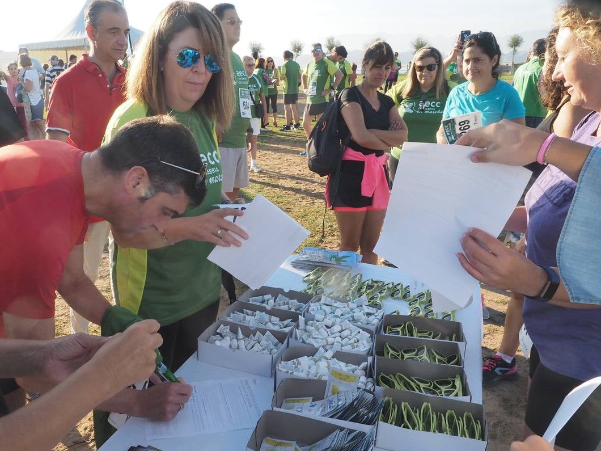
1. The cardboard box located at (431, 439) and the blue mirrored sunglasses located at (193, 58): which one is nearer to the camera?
cardboard box
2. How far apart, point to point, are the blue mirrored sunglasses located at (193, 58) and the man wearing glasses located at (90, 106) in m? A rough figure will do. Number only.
1.1
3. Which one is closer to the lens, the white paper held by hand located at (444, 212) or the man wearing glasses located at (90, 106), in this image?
white paper held by hand
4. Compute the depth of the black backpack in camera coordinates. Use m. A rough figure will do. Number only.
2.8
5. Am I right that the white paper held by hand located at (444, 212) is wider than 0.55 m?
Nope
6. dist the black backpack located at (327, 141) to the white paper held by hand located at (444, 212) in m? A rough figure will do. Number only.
1.6
